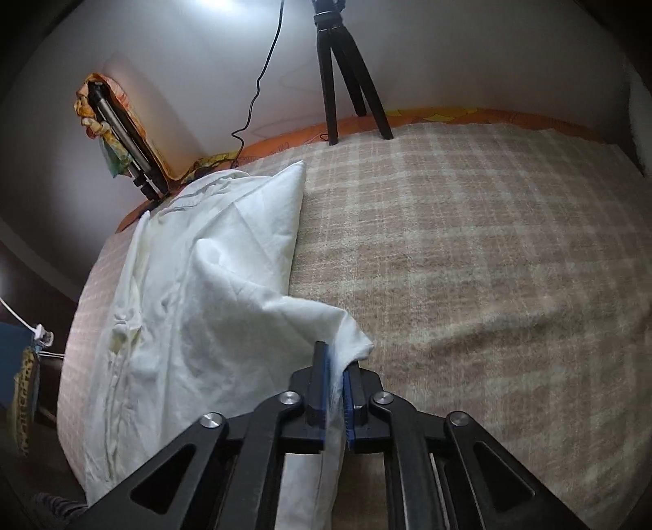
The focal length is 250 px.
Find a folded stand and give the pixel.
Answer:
[125,132]

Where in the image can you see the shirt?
(212, 294)

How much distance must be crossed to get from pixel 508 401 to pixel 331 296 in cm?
13.6

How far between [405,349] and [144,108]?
1.751 feet

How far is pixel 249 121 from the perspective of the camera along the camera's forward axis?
34.4cm

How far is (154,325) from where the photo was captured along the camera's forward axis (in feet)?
0.692

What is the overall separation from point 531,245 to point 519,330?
7.3 centimetres

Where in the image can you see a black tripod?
(346, 69)

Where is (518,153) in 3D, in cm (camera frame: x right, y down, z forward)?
(21.3, -14.8, 19.7)

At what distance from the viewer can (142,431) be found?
160 mm

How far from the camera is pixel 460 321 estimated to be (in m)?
0.141

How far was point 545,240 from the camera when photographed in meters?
0.145

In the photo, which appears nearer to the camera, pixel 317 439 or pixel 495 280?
pixel 317 439

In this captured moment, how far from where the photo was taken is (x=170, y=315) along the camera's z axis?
208mm

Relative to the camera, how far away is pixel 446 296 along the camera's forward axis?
0.502ft

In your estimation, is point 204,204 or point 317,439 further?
point 204,204

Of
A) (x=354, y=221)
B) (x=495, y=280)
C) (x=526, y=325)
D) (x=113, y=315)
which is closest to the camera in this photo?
(x=526, y=325)

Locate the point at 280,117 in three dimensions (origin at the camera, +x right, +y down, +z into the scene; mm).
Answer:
(-78, -271, 340)

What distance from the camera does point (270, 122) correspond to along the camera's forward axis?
1.144 ft

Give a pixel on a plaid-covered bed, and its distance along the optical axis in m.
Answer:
(468, 253), 0.163 m

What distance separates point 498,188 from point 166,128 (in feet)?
1.697
